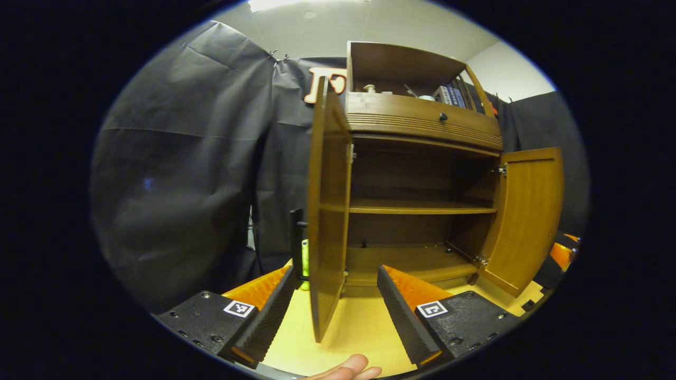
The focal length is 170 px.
[request] Check whether the distance from the camera to the surface at (281, 202) exceeds 2000 millimetres. True or false?
[reply] False.
[request] Given the surface at (314, 271) and the surface at (402, 191), return the one farther from the camera.
[reply] surface at (402, 191)
[request] Pick the farther one: the surface at (289, 177) or the surface at (368, 131).
[reply] surface at (289, 177)
[request] How far is the surface at (252, 186) from where the picture was taken (mm)? Just the number.
[reply] 619
[request] What is the distance between the camera and the surface at (368, 88) (mm)? Just the number.
[reply] 602
[request] What is the true 3D distance from the surface at (289, 177) to the surface at (314, 271) (mm)? Just the number.
[reply] 651
